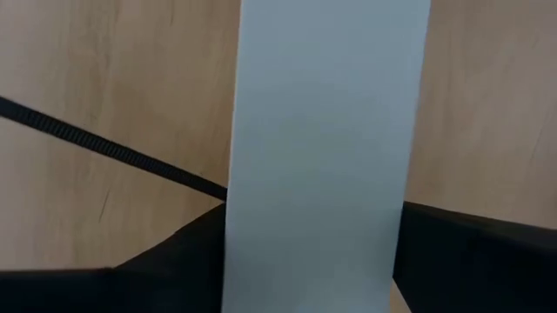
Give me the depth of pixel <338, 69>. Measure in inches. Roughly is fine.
3 in

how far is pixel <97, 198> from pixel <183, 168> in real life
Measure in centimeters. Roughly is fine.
4 cm

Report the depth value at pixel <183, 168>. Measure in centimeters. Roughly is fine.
11 cm

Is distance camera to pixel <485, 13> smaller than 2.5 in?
no

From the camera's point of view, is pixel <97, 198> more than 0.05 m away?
yes

